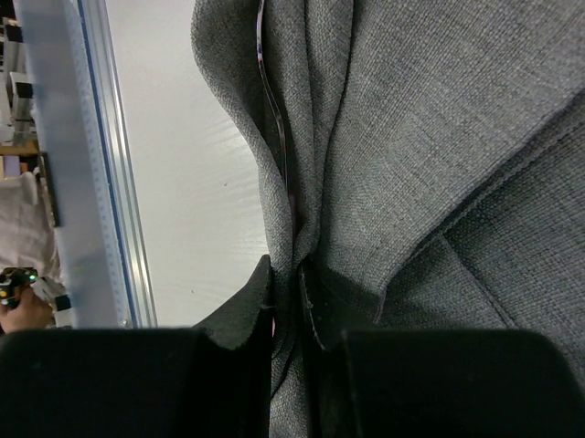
[request] i need the depth for the spot at pixel column 147, row 240
In cm, please. Answer in a sentence.
[reply] Measured from the camera, the spot at pixel column 147, row 240 is 31.4 cm away.
[request] In the actual world, the spot at pixel column 147, row 240 is how far from the spot at pixel column 273, row 80, in cm? Answer in a sentence.
[reply] The distance from the spot at pixel column 147, row 240 to the spot at pixel column 273, row 80 is 22.7 cm.
[request] Camera-to-spot at pixel column 525, row 63 range, in cm? Answer in a sentence.
[reply] Measured from the camera, the spot at pixel column 525, row 63 is 8.4 cm away.
